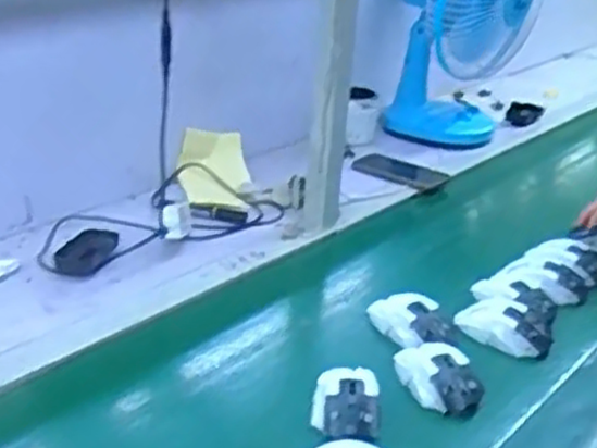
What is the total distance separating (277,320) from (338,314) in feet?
0.31

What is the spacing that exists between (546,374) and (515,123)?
0.85 metres

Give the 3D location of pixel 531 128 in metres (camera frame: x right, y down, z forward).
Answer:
(0.469, -0.192, 1.684)

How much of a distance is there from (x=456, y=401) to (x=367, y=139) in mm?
783

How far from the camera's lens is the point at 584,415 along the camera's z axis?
0.87 metres

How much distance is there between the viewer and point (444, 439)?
0.82 meters

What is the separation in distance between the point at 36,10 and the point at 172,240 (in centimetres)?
33.6

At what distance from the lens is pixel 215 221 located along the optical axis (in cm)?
117.6

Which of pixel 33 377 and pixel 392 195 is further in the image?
pixel 392 195

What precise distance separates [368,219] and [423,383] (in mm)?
412

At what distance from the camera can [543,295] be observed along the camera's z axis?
1053 mm

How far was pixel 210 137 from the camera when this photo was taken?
1.35 meters

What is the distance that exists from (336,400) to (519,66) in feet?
4.98

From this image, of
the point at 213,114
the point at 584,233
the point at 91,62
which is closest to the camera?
the point at 91,62

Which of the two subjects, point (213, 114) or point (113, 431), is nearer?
point (113, 431)

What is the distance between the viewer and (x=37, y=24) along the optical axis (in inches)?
40.74

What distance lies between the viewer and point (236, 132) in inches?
53.95

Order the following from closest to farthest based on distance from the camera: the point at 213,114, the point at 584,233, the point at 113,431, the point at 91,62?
the point at 113,431 < the point at 91,62 < the point at 584,233 < the point at 213,114

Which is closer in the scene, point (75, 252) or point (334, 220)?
point (75, 252)

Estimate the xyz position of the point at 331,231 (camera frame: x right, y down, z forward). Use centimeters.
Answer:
(4.7, 1.0, 120.2)

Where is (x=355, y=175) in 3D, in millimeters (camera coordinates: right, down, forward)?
(97, -83, 1434)

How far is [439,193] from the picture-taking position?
137.8cm

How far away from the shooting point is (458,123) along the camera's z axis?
1.59m
